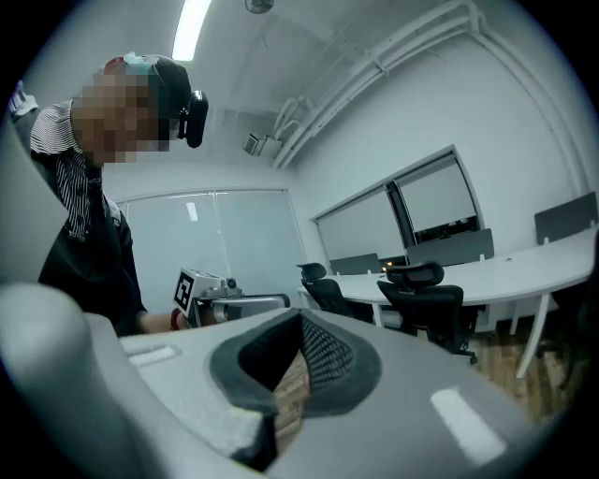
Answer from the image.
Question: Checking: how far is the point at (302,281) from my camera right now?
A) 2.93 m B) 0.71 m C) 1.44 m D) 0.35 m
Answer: C

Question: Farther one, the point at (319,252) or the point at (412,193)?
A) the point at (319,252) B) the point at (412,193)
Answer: A

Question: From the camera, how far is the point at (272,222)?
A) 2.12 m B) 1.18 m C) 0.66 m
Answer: A

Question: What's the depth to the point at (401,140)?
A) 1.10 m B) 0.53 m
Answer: A

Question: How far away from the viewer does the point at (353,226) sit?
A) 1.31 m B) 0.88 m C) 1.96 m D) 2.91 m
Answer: C

